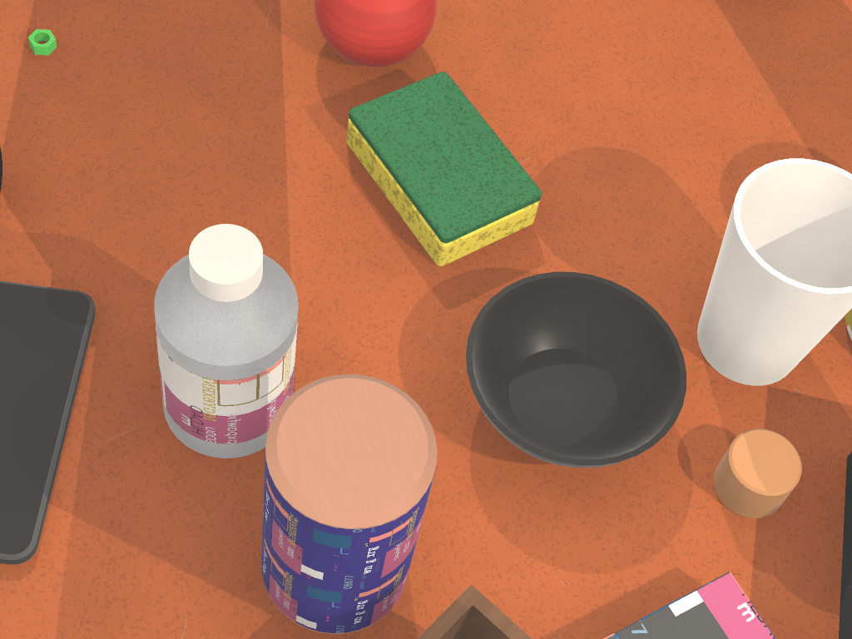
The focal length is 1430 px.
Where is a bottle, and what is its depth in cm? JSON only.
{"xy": [225, 342], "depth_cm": 59.4}
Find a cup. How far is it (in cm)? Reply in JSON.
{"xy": [797, 242], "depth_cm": 71.0}
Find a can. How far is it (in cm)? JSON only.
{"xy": [344, 500], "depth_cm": 53.2}
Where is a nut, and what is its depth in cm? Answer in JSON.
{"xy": [40, 37], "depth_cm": 79.1}
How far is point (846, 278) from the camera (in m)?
0.690
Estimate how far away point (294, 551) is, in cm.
56.6
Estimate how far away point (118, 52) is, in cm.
79.5
